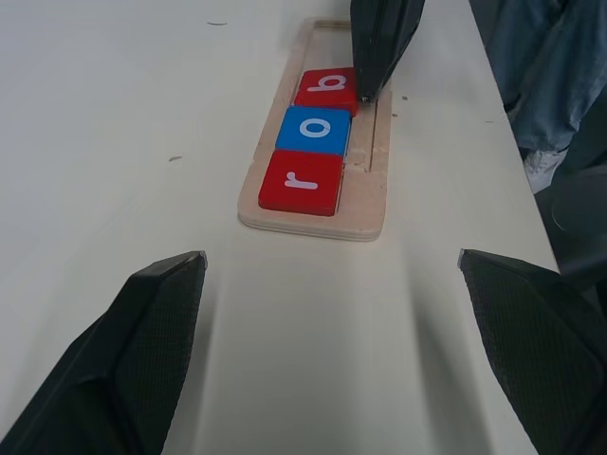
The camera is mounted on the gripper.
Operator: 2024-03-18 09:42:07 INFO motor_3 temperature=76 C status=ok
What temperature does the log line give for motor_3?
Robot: 76 C
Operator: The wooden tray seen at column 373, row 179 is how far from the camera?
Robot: 0.157 metres.
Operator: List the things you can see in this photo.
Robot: Wooden tray, red and blue letter tiles, white table, black gripper parts, part of a person in jeans
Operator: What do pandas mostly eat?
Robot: Pandas mostly eat bamboo.
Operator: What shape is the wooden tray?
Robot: A rectangle with rounded corners
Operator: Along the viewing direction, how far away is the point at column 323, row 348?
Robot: 0.122 metres.
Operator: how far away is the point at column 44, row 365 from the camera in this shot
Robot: 0.123 metres.
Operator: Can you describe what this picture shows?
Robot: A wooden tray holding red and blue letter tiles sits on a white table, with black gripper parts in view and someone in jeans off to the side.
